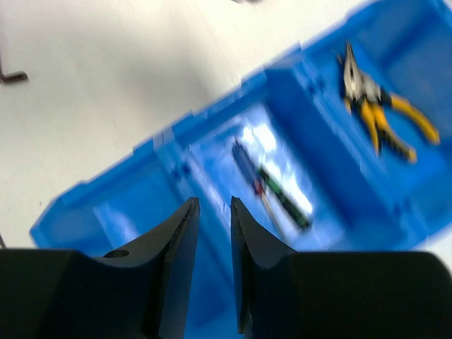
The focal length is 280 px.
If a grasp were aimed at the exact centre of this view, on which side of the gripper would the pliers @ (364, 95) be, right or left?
right
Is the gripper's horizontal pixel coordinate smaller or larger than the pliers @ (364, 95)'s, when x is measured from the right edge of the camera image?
larger
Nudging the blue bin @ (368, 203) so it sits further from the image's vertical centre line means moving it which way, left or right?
right
